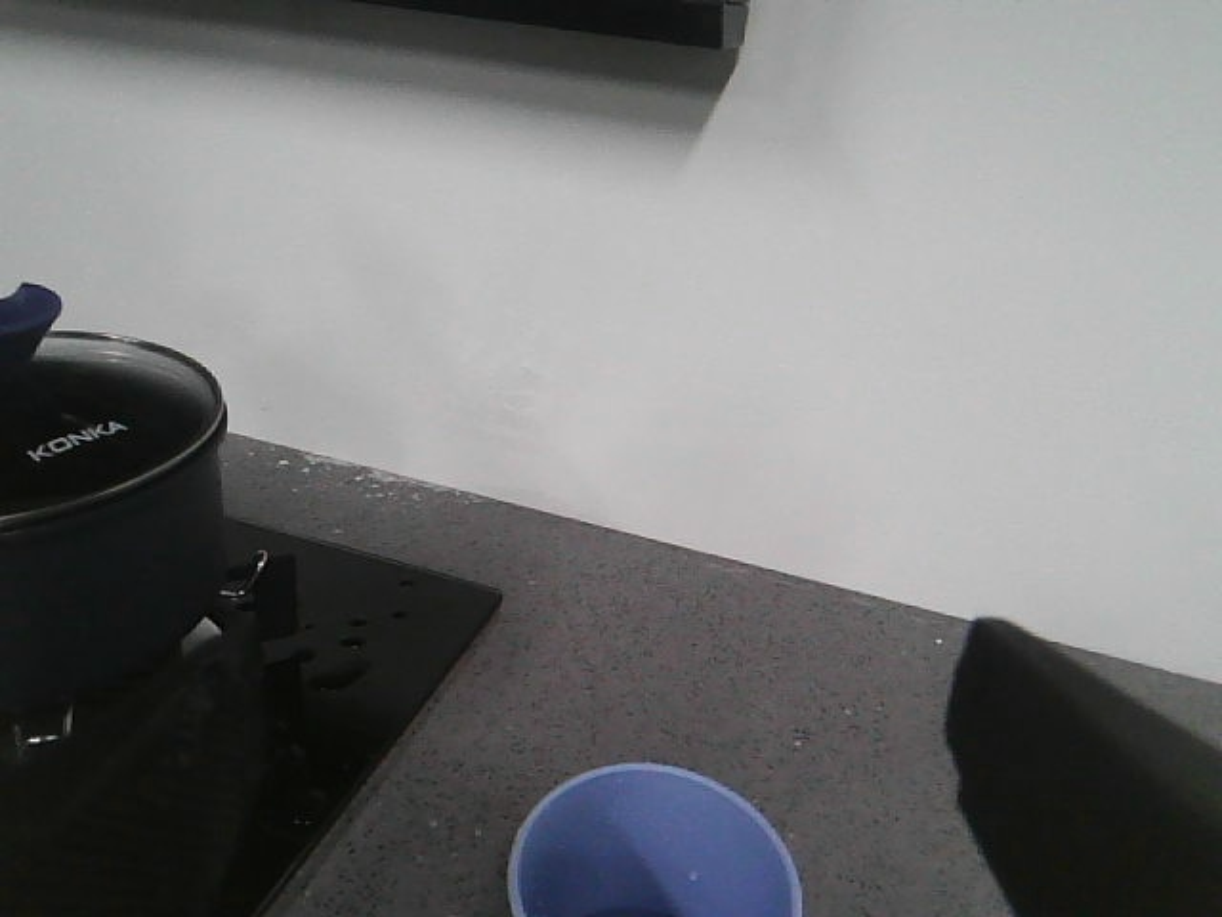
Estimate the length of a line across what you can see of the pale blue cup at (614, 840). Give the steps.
Actual span ≈ 7.9 cm
Opposite edges: (514, 840), (781, 840)
Span in pixels = 781 - 514 = 267 px
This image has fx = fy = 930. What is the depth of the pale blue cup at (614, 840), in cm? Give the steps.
Depth = focal length · actual span / span in pixels = 930 · 7.9 / 267 = 27.5 cm
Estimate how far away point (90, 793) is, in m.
0.079
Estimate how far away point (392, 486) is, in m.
0.642
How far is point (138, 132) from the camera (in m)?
0.611
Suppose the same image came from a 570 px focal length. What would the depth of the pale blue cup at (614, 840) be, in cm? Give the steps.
Depth = focal length · actual span / span in pixels = 570 · 7.9 / 267 = 16.9 cm
